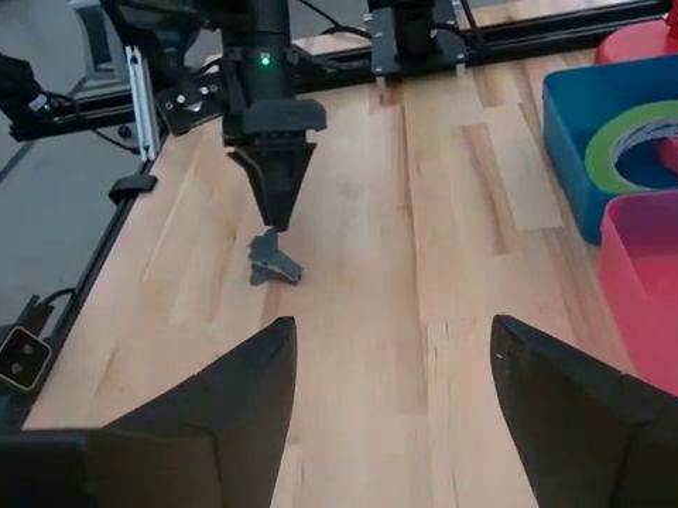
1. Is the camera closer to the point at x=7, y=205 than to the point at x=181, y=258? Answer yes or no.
No.
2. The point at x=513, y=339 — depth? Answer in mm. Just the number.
92
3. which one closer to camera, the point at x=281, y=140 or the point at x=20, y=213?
point at x=281, y=140
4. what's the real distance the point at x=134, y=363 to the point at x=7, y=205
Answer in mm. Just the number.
2364
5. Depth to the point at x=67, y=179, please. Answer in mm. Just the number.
2306
